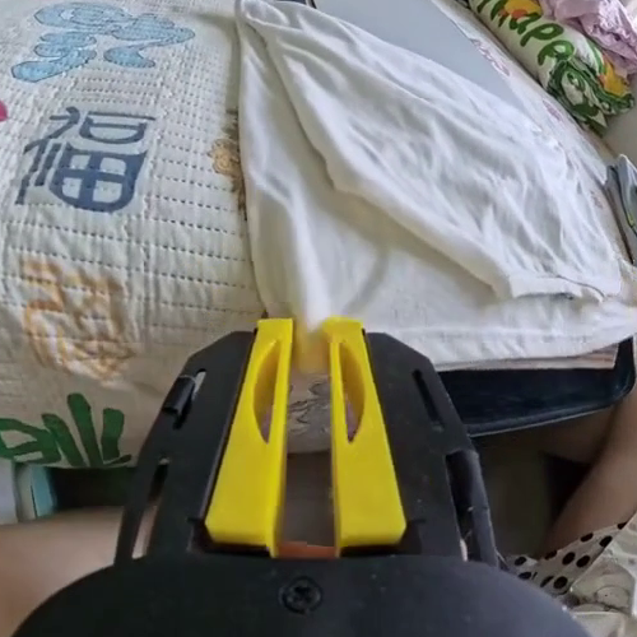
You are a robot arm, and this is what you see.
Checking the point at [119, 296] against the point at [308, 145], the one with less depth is the point at [119, 296].
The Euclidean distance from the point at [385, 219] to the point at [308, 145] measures 0.088 meters.
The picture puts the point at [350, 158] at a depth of 0.263 meters.
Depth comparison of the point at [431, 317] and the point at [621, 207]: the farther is the point at [621, 207].
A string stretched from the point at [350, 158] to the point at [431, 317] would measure 0.137 meters.
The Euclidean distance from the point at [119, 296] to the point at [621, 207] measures 1.135 meters.
